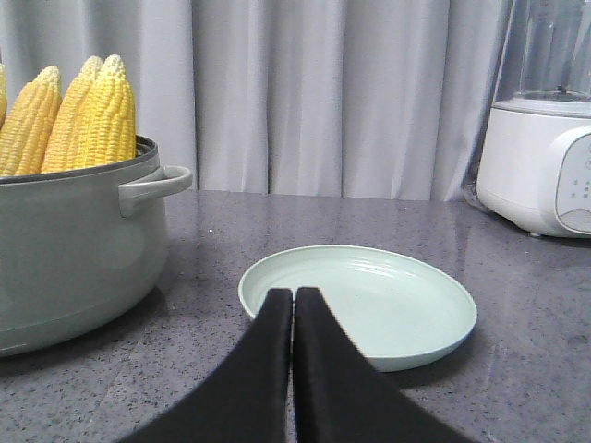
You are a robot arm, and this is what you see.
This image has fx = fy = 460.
Please identify which of the cream plate @ [403, 311] and the pot @ [83, 231] is closest to the gripper fingertips.
Options: the cream plate | the pot
the pot

